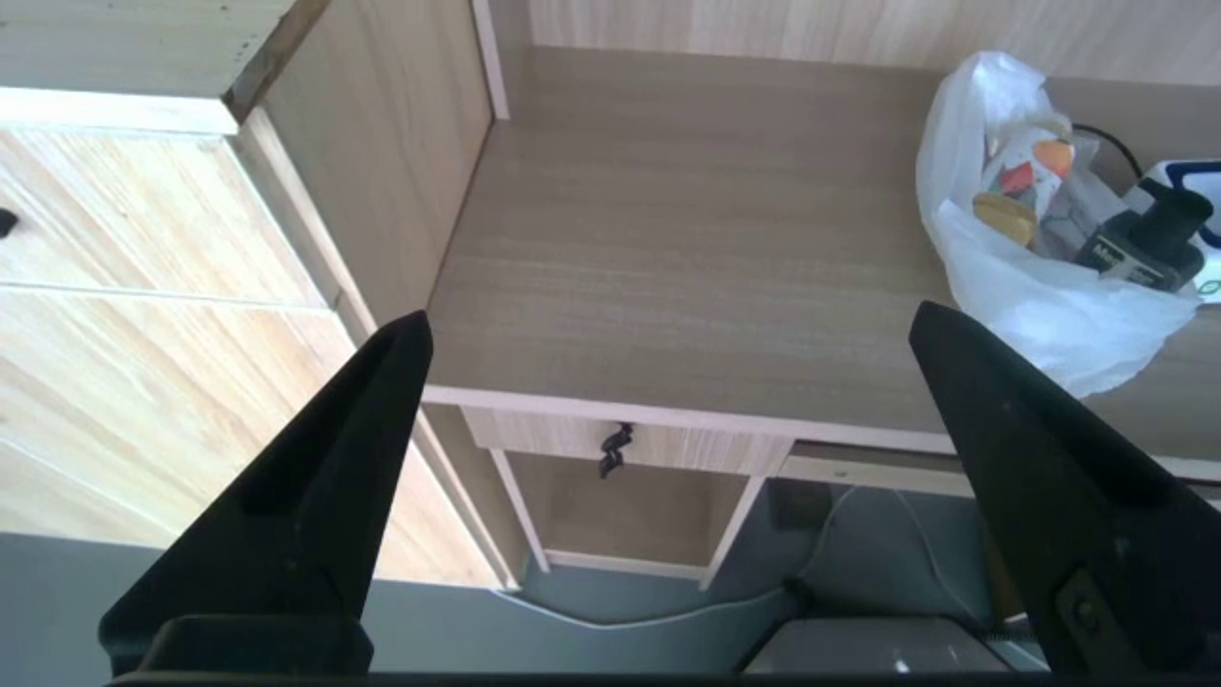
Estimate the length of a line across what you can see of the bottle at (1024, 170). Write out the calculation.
Actual span ≈ 5.5 cm
Edge pixels: (996, 155), (1056, 188)
Span in pixels = √((1056 − 996)² + (188 − 155)²) = 68 px
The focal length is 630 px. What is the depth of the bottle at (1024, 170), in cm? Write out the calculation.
Depth = focal length × actual span / span in pixels = 630 × 5.5 / 68 = 51.0 cm
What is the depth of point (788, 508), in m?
1.154
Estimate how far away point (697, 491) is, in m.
1.052
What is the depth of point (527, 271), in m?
0.541
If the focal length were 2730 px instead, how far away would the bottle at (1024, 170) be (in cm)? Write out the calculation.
Depth = focal length × actual span / span in pixels = 2730 × 5.5 / 68 = 220.8 cm
